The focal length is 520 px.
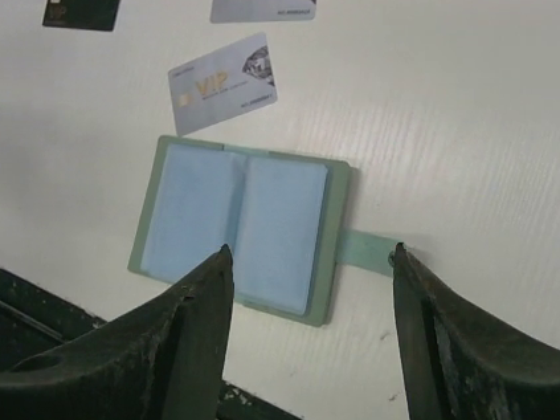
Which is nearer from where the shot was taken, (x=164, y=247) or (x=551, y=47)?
(x=551, y=47)

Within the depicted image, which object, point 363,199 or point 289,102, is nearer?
point 363,199

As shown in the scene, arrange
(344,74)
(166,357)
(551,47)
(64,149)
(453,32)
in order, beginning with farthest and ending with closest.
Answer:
(64,149) > (344,74) > (453,32) > (551,47) > (166,357)

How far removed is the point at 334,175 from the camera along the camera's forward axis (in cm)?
32.2

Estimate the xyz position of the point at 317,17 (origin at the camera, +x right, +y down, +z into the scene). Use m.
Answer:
(0.025, -0.130, 0.348)

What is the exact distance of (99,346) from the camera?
8.8cm

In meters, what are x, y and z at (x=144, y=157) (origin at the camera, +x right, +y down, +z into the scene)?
(-0.102, -0.041, 0.406)

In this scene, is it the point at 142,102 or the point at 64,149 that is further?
the point at 64,149

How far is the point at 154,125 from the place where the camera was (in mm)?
405

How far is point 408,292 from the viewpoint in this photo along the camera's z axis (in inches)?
4.78

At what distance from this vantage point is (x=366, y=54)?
330 millimetres

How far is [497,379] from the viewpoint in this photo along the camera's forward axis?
5.9 centimetres

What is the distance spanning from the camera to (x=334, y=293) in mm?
327

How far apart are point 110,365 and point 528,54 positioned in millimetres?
287

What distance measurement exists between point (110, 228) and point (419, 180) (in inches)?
9.50

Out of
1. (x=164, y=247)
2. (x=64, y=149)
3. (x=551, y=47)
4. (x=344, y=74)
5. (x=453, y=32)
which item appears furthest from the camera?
(x=64, y=149)

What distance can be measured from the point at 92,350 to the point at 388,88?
0.896ft

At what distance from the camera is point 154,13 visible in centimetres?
41.5

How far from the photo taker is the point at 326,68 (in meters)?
0.342

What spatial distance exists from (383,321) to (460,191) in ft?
0.296

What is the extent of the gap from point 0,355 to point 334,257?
316 millimetres

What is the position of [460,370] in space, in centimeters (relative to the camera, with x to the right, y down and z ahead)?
(2.6, 2.3, 7.3)

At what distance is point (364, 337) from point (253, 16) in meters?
0.234
